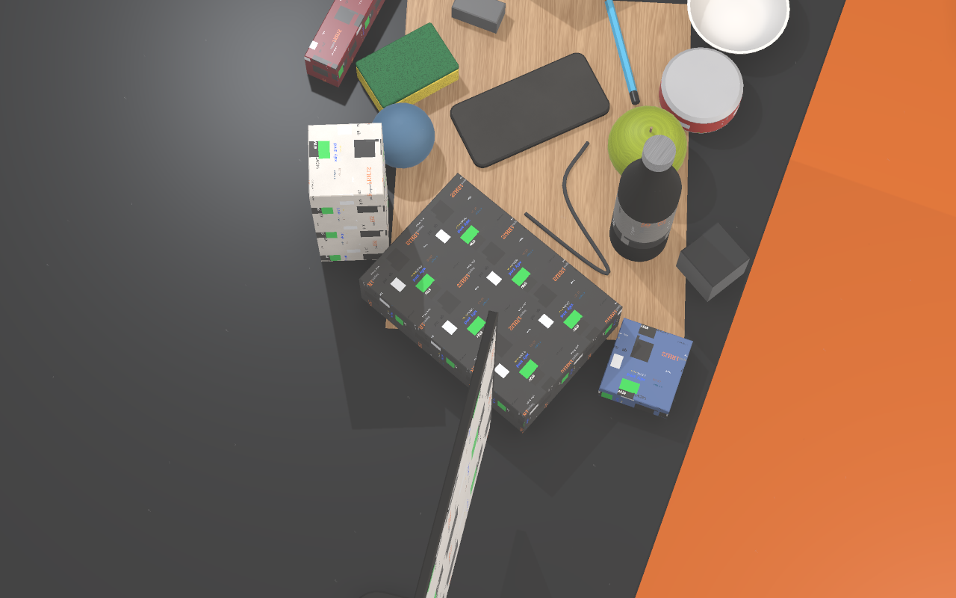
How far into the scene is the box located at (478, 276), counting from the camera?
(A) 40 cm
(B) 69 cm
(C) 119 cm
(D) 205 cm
D
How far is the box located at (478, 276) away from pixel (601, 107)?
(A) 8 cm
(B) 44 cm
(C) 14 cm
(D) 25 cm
D
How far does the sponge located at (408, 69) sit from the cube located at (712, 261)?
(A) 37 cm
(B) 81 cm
A
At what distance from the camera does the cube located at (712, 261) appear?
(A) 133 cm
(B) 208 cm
B
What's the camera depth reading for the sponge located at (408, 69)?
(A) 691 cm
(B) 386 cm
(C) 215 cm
C
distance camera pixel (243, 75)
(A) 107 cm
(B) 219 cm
B
